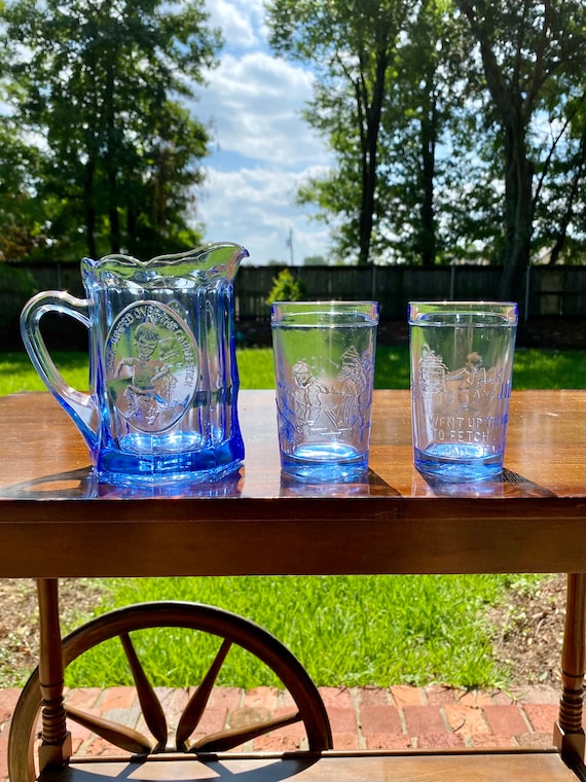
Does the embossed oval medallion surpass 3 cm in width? yep
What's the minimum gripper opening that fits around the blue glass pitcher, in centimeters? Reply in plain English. The blue glass pitcher measures 15.5 cm across.
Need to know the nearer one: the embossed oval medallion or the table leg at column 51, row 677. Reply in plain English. Looking at the embossed oval medallion and the table leg at column 51, row 677, the camera sits closer to the embossed oval medallion.
